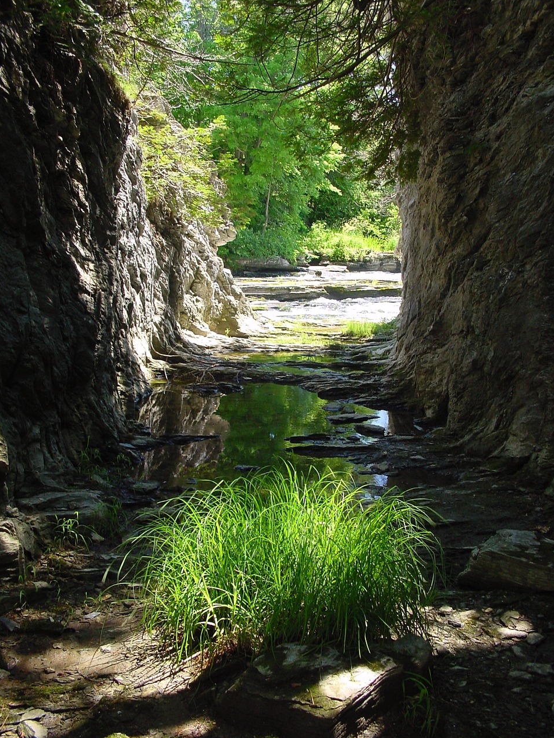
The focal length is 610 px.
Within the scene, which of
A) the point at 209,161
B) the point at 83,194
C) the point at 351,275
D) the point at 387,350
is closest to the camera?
the point at 83,194

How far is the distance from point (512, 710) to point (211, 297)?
1344 centimetres

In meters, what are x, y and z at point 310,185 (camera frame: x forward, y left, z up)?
(34.61, -1.91, 10.50)

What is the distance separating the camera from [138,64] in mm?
7501

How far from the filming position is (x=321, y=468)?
20.9ft

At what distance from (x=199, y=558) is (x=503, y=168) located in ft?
16.8

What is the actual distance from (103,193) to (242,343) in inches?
294

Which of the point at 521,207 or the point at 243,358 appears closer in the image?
the point at 521,207

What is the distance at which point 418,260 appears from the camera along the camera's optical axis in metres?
9.38

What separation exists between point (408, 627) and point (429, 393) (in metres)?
5.26

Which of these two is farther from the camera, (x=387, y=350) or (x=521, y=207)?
(x=387, y=350)

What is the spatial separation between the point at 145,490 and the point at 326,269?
24.8 meters

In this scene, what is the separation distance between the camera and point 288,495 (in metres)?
3.72

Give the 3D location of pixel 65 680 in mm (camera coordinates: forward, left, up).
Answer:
(2846, 993, -1463)

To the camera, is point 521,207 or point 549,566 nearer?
point 549,566

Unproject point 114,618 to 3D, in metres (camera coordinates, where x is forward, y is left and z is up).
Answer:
(3.43, 0.92, -1.41)

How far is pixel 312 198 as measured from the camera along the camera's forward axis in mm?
41020

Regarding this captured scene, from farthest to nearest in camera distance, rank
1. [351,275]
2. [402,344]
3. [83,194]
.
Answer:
[351,275]
[402,344]
[83,194]

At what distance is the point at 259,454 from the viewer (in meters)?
6.87

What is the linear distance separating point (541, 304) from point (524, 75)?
2.39 meters

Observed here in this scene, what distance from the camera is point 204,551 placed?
126 inches

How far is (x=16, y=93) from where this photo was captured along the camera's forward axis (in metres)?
5.14

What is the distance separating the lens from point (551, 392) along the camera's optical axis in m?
5.09
